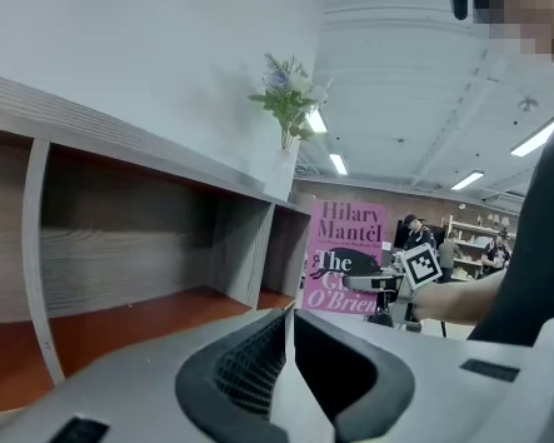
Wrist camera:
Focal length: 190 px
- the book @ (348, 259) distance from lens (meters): 0.38
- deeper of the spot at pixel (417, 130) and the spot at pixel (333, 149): spot at pixel (333, 149)
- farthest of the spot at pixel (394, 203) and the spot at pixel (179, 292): spot at pixel (394, 203)
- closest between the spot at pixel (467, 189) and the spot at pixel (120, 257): spot at pixel (120, 257)
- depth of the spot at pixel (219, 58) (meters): 0.31
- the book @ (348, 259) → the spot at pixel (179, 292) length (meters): 0.35
